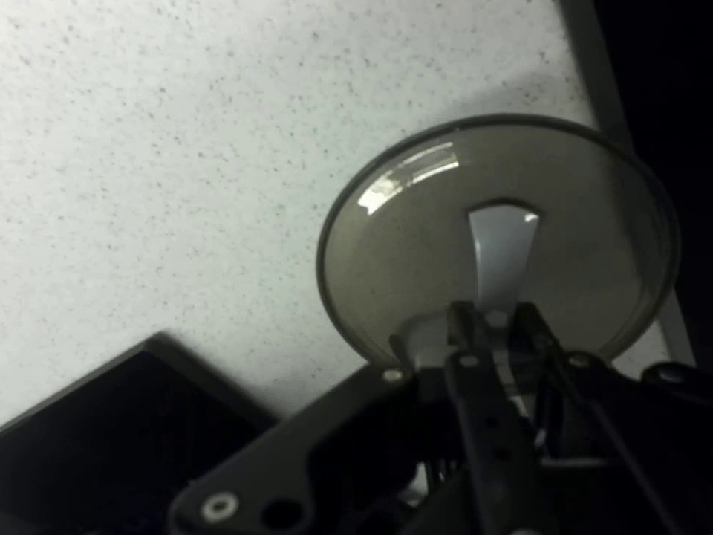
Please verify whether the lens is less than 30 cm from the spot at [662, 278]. Yes.
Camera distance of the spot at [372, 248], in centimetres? Approx. 16.8 cm.
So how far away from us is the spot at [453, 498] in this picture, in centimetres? Approx. 8.7 cm.
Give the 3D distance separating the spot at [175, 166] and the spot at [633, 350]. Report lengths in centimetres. Approx. 24.5 cm.
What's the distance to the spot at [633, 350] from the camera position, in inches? Approx. 11.1 in.
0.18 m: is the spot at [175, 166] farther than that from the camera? Yes.
